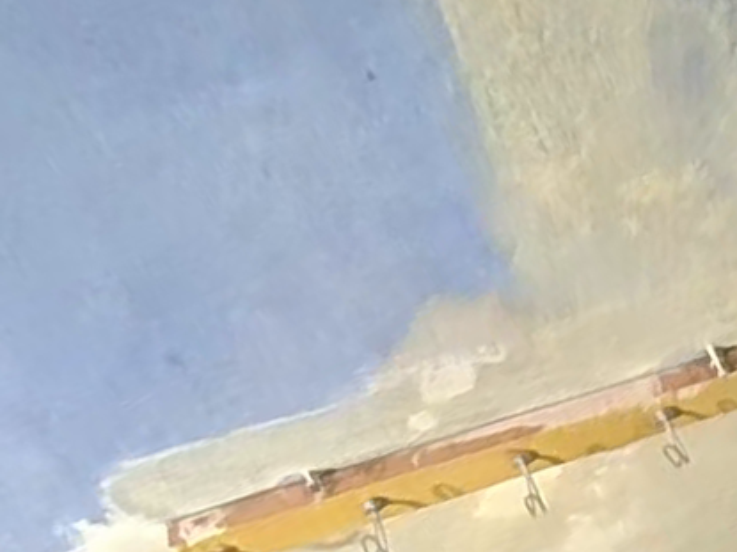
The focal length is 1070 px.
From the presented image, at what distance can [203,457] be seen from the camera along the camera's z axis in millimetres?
590

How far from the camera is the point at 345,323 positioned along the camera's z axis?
1.779 feet

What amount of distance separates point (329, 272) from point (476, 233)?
2.75 inches

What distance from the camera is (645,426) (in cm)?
59.8

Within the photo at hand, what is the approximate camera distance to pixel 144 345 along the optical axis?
1.752ft

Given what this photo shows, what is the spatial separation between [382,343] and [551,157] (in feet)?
0.438

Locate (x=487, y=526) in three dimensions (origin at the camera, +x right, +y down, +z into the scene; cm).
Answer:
(7.4, 16.0, 67.7)

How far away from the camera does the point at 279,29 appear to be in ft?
1.407

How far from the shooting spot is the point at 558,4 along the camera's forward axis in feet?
1.425

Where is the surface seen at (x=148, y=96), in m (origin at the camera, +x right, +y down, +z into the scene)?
(-0.076, -0.065, 0.445)

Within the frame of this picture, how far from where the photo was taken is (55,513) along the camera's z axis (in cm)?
60.5

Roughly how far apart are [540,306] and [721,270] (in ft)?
0.329

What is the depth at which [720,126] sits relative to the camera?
48.8 cm

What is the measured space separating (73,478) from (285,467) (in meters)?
0.101

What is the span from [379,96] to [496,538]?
345 mm

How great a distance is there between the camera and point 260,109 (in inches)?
17.76

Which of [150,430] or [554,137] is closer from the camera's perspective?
[554,137]

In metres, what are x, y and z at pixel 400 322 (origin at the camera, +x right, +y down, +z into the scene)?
(0.017, 0.023, 0.545)

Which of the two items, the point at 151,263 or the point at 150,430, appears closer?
the point at 151,263

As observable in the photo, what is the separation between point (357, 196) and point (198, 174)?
6.5cm
